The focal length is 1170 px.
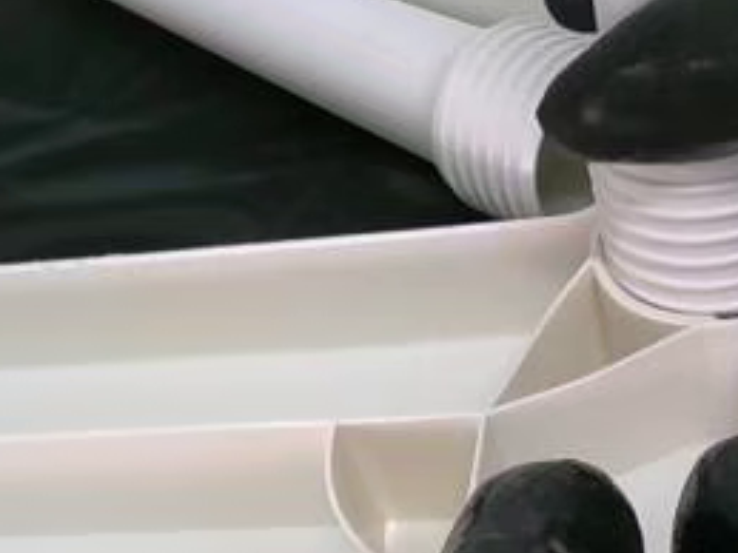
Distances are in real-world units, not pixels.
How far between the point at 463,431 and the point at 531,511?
12.0 centimetres

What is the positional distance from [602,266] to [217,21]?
0.176 meters

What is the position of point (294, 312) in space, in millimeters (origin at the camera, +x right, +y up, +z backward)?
(-15, -8, -252)

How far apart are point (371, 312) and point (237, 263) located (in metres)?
0.029

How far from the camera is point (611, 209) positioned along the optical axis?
0.206 metres

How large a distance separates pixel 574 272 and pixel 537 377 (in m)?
0.026

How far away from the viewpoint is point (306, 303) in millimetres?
250

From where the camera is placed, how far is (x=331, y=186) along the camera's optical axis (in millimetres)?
328

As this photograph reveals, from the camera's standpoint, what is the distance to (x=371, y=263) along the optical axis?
0.789 ft

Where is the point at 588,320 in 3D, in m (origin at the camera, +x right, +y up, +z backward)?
(0.042, -0.009, -0.223)

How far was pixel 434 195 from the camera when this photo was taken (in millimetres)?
306

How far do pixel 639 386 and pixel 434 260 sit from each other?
5.3 cm

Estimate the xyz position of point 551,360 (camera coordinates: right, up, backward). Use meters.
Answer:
(0.034, -0.016, -0.218)

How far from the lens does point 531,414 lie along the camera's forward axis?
20.0 centimetres

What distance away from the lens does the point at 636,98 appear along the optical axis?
0.575 feet

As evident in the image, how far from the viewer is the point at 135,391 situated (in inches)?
10.33

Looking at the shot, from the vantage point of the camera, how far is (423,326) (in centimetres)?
24.5

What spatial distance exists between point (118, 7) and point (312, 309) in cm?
25.1
